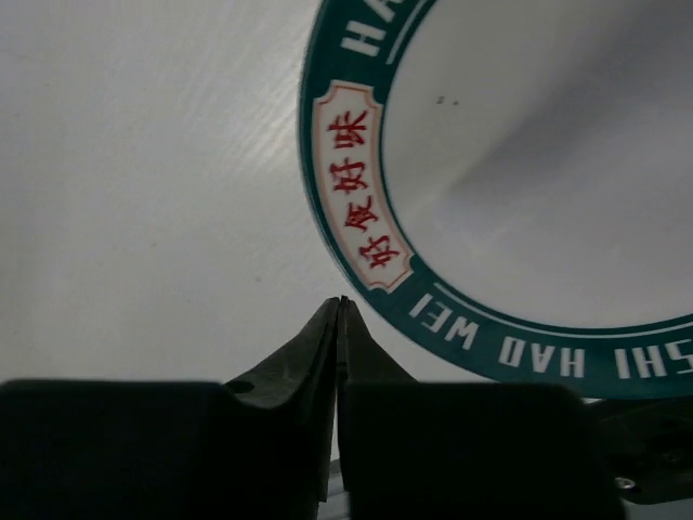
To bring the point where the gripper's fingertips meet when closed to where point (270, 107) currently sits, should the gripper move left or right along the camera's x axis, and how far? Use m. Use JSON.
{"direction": "left", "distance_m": 0.030}

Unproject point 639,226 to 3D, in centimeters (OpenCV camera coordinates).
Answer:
(10.2, -1.1, 15.1)

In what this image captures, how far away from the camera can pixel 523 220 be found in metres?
0.16

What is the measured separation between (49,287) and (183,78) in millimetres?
223

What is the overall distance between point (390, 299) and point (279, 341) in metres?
0.10

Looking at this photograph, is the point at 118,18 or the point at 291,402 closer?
the point at 291,402

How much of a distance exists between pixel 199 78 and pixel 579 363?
0.20 metres

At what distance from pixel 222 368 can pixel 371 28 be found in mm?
240

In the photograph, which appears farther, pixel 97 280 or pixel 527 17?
pixel 97 280

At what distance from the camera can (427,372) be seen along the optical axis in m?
0.23

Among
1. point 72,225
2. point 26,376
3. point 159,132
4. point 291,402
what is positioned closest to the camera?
point 291,402

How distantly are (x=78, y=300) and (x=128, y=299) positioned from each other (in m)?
0.05

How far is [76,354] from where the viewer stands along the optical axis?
35.6 cm

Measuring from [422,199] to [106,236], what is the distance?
0.20m

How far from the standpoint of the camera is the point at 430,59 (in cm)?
14.1

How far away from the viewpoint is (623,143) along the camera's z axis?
0.14 metres

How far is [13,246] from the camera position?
0.29 m

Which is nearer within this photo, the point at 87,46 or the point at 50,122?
the point at 87,46

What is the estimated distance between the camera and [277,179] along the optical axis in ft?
0.63

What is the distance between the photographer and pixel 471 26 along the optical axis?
132 mm

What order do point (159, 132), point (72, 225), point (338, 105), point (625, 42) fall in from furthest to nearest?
point (72, 225)
point (159, 132)
point (338, 105)
point (625, 42)

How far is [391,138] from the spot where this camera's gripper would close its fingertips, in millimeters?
68

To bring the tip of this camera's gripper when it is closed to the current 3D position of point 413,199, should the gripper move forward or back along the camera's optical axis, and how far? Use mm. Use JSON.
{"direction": "forward", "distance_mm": 23}

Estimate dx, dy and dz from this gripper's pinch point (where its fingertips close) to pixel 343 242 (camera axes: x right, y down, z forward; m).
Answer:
(0.001, -0.025, 0.029)

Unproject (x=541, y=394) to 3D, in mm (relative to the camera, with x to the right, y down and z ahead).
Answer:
(15, 11, 34)

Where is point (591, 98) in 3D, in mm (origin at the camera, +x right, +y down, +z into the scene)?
(75, -50, 133)

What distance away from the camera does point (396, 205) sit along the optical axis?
17.5 cm
